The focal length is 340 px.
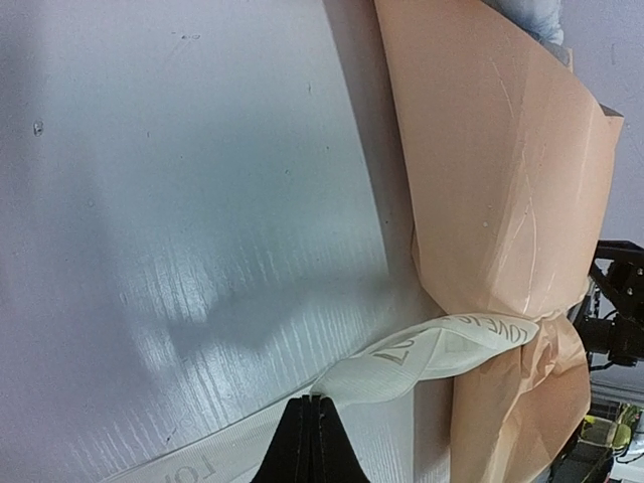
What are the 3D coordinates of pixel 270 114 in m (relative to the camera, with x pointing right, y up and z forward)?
(-0.017, 0.048, 0.131)

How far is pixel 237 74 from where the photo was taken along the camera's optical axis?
122 mm

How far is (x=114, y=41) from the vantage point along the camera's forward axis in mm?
93

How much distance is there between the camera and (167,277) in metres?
0.11

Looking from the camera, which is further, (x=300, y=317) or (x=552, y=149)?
(x=300, y=317)

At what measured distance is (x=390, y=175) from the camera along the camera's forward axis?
0.17 metres

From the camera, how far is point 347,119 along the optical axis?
15.5cm

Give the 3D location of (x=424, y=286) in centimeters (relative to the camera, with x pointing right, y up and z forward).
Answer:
(5.9, -2.7, 17.4)

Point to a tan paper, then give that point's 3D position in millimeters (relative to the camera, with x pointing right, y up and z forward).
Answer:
(493, 181), at (72, 21, 123)

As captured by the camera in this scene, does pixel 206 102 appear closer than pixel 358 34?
Yes

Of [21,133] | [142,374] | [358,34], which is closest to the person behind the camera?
[21,133]

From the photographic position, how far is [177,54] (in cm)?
10.7

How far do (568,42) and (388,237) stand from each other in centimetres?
69.2

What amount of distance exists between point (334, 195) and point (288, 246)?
0.03 meters

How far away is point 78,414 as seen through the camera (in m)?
0.09

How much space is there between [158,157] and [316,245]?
2.90 inches

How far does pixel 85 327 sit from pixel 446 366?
14.5cm

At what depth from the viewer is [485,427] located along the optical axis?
0.17 meters
